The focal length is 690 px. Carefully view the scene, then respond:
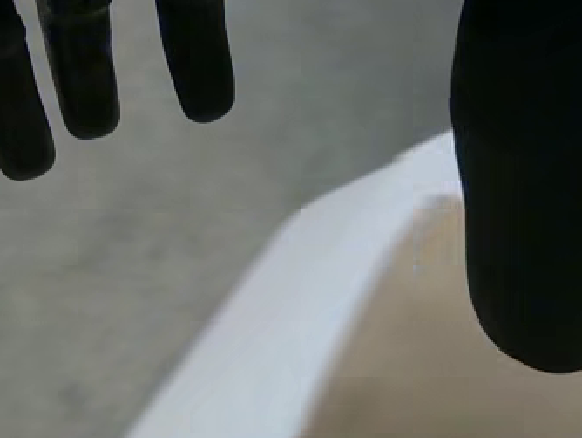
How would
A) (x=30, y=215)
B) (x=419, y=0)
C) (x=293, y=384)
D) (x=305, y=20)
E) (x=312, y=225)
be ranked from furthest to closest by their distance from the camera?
(x=419, y=0) > (x=305, y=20) > (x=312, y=225) > (x=30, y=215) > (x=293, y=384)

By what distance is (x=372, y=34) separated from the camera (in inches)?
49.26

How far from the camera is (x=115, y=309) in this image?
2.336 feet

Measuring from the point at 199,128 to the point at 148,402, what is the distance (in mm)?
364

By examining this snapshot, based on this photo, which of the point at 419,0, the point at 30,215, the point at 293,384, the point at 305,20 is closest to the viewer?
the point at 293,384

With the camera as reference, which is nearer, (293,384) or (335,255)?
(293,384)

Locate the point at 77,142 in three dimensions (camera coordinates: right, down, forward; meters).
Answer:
(-0.236, -0.086, 0.747)

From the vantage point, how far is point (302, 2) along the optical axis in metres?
1.133

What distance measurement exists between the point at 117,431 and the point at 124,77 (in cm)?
42.0

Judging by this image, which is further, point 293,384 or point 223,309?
point 223,309

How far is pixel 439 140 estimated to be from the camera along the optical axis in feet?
2.664

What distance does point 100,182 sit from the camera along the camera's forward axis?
75.1 cm

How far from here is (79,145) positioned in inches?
29.43

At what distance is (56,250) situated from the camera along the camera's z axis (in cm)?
68.4

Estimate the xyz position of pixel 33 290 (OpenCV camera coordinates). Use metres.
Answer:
(-0.255, 0.070, 0.650)

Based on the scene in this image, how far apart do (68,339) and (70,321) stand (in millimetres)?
19

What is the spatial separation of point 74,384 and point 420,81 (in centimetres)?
91.5

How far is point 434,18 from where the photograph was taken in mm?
1446

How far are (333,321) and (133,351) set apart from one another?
24.4 cm

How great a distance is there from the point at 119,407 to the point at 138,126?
1.100 feet

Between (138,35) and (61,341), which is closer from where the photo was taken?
(61,341)

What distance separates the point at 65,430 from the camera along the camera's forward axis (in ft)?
2.048

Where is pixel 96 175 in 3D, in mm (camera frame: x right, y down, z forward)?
(-216, -49, 750)
